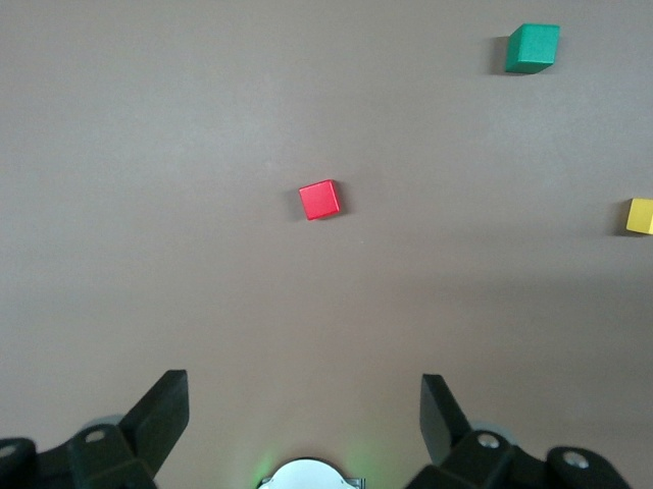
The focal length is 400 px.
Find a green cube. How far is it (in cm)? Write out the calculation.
Pixel: (534, 41)
Edges: (508, 46), (555, 50)
Span in pixels = √((555 − 508)² + (50 − 46)²) = 47 px
Physical span ≈ 6.1 cm
Depth = focal length × physical span ÷ span in pixels = 400 × 6.1 ÷ 47 = 51.9 cm
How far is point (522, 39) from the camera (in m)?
0.527
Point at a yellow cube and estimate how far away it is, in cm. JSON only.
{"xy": [638, 211], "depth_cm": 59.6}
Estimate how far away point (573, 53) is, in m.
0.572
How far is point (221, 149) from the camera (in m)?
0.626
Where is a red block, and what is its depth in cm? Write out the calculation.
Pixel: (320, 203)
Edges: (315, 183), (324, 216)
Span in pixels = √((324 − 315)² + (216 − 183)²) = 34 px
Physical span ≈ 5.1 cm
Depth = focal length × physical span ÷ span in pixels = 400 × 5.1 ÷ 34 = 60.0 cm
